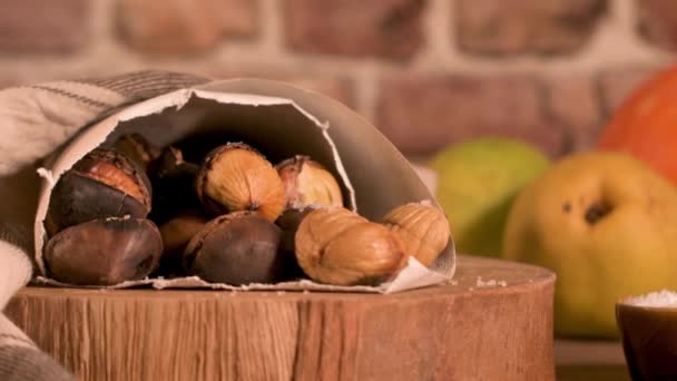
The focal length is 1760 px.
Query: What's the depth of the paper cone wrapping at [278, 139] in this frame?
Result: 578mm
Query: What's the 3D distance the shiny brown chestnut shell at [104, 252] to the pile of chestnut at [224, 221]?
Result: 36mm
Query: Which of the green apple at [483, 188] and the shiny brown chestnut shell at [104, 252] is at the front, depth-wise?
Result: The shiny brown chestnut shell
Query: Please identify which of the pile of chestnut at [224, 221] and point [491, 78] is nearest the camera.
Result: The pile of chestnut at [224, 221]
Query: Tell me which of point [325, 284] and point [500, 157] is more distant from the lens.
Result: Point [500, 157]
